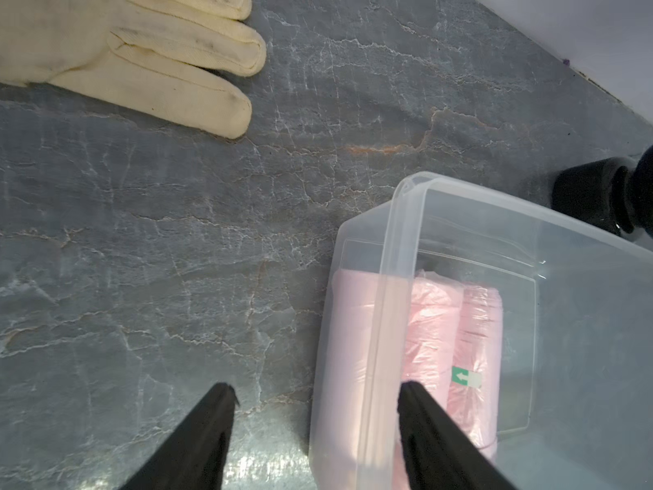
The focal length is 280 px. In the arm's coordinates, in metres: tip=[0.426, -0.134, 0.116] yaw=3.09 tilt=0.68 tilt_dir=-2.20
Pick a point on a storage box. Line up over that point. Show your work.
Storage box: pixel (592, 388)
Spot straight below the gripper: (251, 334)
Gap right in the image ≈ 0.420 m
Gap up in the image ≈ -0.099 m
Image right, in the arm's axes = (cos(yaw), sin(yaw)) = (cos(3.09), sin(3.09)) = (-0.999, 0.052)
Image up, in the arm's axes = (-sin(yaw), cos(yaw)) = (-0.052, -0.999)
Move = gap right × image right + gap up × image up = 0.420 × (-0.999, 0.052) + (-0.099) × (-0.052, -0.999) = (-0.414, 0.121) m
New position = tip + move = (0.426, -0.134) + (-0.414, 0.121) = (0.012, -0.013) m
Length of the move = √((-0.414)² + 0.121²) = 0.431 m
Lined up to begin with (within 0.02 m)? 0.431 ≥ 0.02, so no
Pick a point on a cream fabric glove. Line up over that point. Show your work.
Cream fabric glove: pixel (119, 52)
Spot straight below the gripper: (251, 334)
Gap right in the image ≈ -0.079 m
Gap up in the image ≈ 0.157 m
Image right, in the arm's axes = (cos(yaw), sin(yaw)) = (cos(3.09), sin(3.09)) = (-0.999, 0.052)
Image up, in the arm's axes = (-sin(yaw), cos(yaw)) = (-0.052, -0.999)
Move = gap right × image right + gap up × image up = -0.079 × (-0.999, 0.052) + 0.157 × (-0.052, -0.999) = (0.071, -0.161) m
New position = tip + move = (0.426, -0.134) + (0.071, -0.161) = (0.497, -0.295) m
Length of the move = √(0.071² + (-0.161)²) = 0.176 m
Lined up to begin with (within 0.02 m)? 0.176 ≥ 0.02, so no
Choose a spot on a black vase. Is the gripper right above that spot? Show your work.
Black vase: pixel (623, 199)
Spot straight below the gripper: (251, 334)
Gap right in the image ≈ 0.360 m
Gap up in the image ≈ 0.104 m
Image right, in the arm's axes = (cos(yaw), sin(yaw)) = (cos(3.09), sin(3.09)) = (-0.999, 0.052)
Image up, in the arm's axes = (-sin(yaw), cos(yaw)) = (-0.052, -0.999)
Move = gap right × image right + gap up × image up = 0.360 × (-0.999, 0.052) + 0.104 × (-0.052, -0.999) = (-0.365, -0.085) m
New position = tip + move = (0.426, -0.134) + (-0.365, -0.085) = (0.061, -0.219) m
Length of the move = √((-0.365)² + (-0.085)²) = 0.375 m
Lined up (within 0.02 m)? 0.375 ≥ 0.02, so no
